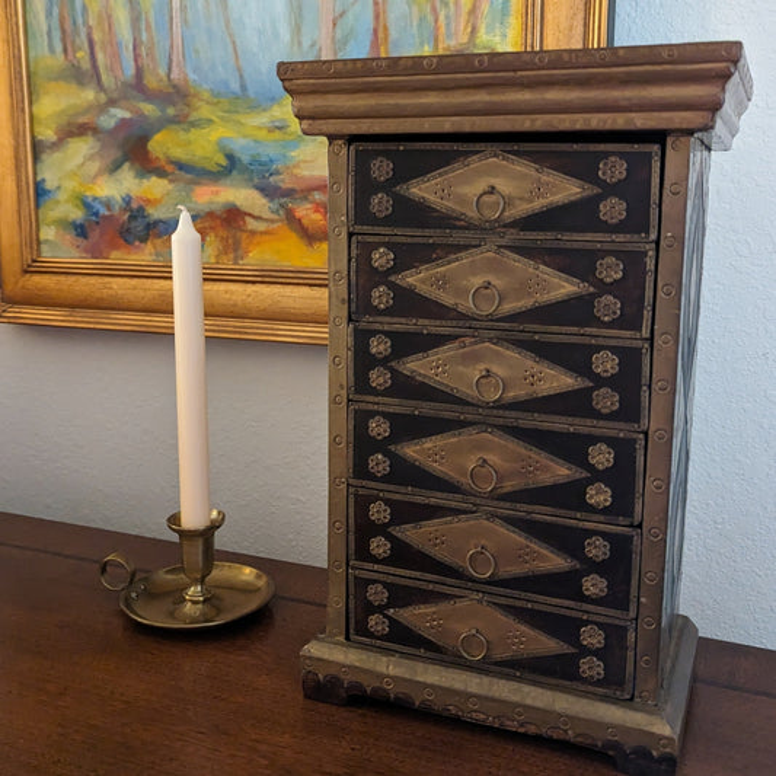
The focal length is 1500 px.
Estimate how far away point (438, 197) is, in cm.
89.7
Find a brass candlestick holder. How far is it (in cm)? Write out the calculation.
Position in the image: (191, 584)
Endpoints: (105, 586), (271, 580)
Span in pixels = √((271 - 105)² + (586 - 580)²) = 166 px
Physical span ≈ 12.2 cm
Distance = focal length · physical span / span in pixels = 1500 · 12.2 / 166 = 110.2 cm
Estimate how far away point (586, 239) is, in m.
0.867
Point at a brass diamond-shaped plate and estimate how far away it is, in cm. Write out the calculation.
Position in the image: (495, 188)
Endpoints: (396, 189), (599, 188)
Span in pixels = √((599 - 396)² + (189 - 188)²) = 203 px
Physical span ≈ 11.9 cm
Distance = focal length · physical span / span in pixels = 1500 · 11.9 / 203 = 87.9 cm
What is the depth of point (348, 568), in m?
0.968
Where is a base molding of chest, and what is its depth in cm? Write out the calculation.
Position in the image: (513, 698)
Endpoints: (303, 668), (682, 724)
Span in pixels = √((682 - 303)² + (724 - 668)²) = 383 px
Physical span ≈ 23.6 cm
Distance = focal length · physical span / span in pixels = 1500 · 23.6 / 383 = 92.4 cm
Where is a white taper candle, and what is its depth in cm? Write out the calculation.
Position in the image: (189, 371)
Endpoints: (181, 206), (195, 526)
Span in pixels = √((195 - 181)² + (526 - 206)²) = 320 px
Physical span ≈ 22.4 cm
Distance = focal length · physical span / span in pixels = 1500 · 22.4 / 320 = 105.0 cm
